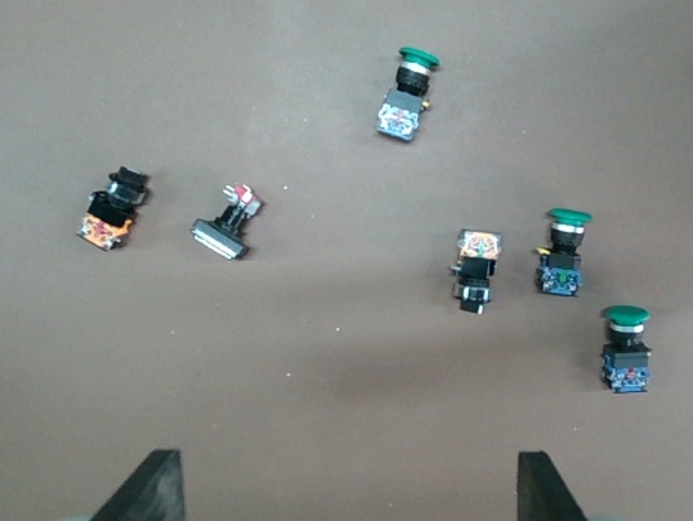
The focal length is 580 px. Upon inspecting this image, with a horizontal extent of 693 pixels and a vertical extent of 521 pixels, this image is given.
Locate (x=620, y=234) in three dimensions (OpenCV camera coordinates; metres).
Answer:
(0.260, -0.025, 0.534)

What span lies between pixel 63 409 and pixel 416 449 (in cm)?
35.8

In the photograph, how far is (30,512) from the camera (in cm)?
61.6

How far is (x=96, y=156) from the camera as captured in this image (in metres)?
0.562

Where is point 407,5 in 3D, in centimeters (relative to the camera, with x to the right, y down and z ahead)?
(5.6, -23.3, 52.3)

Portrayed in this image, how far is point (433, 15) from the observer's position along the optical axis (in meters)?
0.522

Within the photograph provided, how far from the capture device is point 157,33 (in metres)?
0.544

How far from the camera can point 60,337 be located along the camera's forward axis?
1.931 ft

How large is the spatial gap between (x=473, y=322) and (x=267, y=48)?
0.323m

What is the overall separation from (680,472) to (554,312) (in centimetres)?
21.1

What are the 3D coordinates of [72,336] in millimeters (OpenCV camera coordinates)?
(-270, 75, 587)

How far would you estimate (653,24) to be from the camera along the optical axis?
50.9 centimetres

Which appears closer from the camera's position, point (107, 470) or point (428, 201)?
point (428, 201)

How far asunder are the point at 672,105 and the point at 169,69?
469mm

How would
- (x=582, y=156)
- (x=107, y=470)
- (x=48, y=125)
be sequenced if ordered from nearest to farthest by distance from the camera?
(x=582, y=156) < (x=48, y=125) < (x=107, y=470)

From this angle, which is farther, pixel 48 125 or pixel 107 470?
pixel 107 470

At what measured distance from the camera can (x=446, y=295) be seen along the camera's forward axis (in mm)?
554

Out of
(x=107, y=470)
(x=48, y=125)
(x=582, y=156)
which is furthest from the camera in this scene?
(x=107, y=470)

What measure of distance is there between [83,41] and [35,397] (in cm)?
35.3

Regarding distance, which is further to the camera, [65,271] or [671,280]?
[65,271]

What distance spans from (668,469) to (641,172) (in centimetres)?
29.7

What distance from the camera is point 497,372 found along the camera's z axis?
1.837 feet

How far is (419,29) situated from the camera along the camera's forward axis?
0.525m
